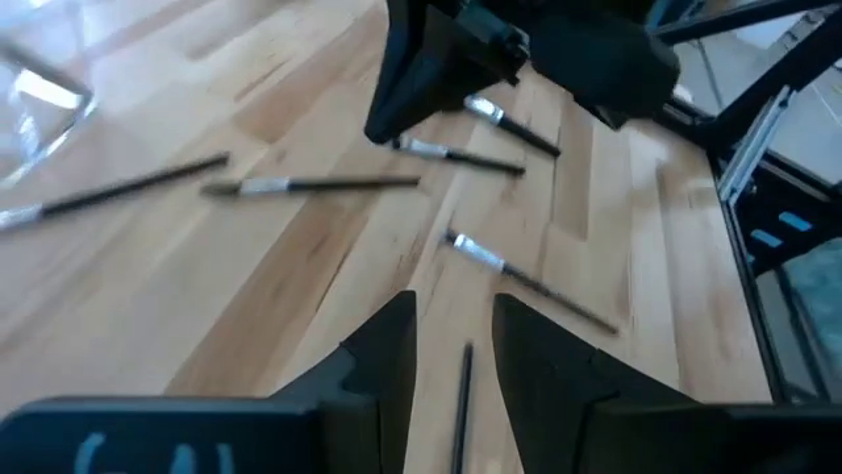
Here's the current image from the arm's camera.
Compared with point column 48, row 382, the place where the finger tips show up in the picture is higher.
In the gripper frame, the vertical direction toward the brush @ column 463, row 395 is down.
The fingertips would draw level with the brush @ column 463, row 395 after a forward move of 11 cm.
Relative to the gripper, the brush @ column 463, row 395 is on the right.
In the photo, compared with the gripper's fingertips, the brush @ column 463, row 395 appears lower.
